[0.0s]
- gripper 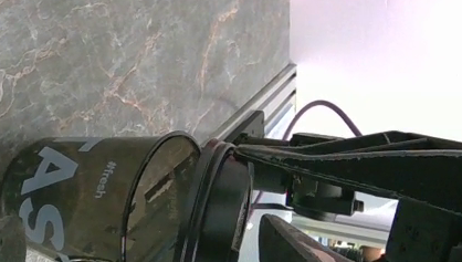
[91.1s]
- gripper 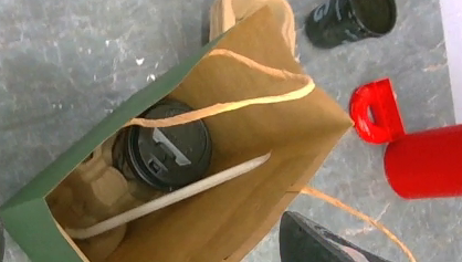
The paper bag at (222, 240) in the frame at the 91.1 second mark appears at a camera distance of 33.4 cm.
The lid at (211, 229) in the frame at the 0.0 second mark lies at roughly 19.4 cm from the camera.
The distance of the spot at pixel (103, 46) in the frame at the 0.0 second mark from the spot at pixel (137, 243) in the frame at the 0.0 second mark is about 16.7 cm.
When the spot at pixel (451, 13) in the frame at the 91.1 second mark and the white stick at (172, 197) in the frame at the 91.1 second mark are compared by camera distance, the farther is the spot at pixel (451, 13) in the frame at the 91.1 second mark.
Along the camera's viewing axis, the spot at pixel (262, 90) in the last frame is 40.0 cm out.
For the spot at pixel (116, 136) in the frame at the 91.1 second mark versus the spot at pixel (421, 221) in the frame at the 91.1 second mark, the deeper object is the spot at pixel (421, 221) in the frame at the 91.1 second mark.
